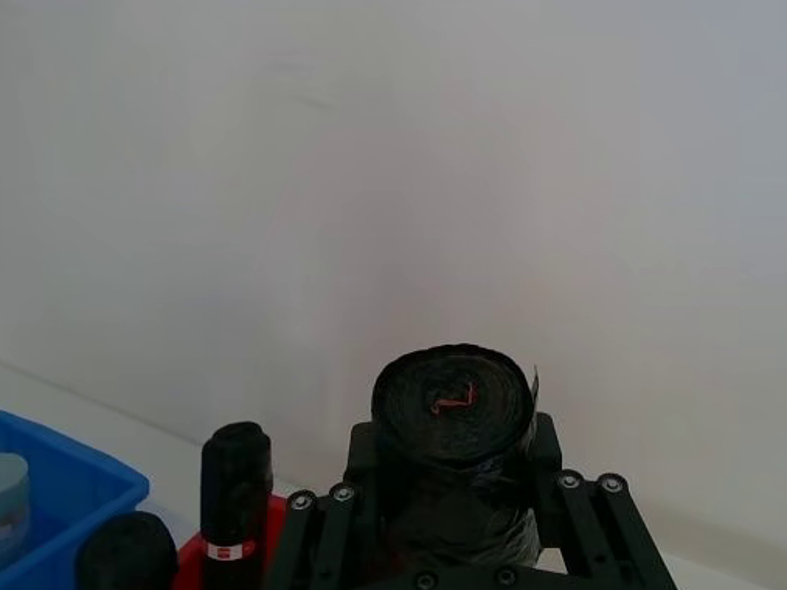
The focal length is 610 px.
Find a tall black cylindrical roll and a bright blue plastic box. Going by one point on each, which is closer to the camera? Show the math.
Tall black cylindrical roll: pixel (235, 482), depth: about 35.1 cm
Bright blue plastic box: pixel (79, 486), depth: about 45.9 cm
Comparison: 35.1 < 45.9
Closer to the camera: tall black cylindrical roll
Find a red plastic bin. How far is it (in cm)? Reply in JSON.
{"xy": [194, 548], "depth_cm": 38.9}
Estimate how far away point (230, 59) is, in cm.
49.3
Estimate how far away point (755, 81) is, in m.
0.365
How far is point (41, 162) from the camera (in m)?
0.591
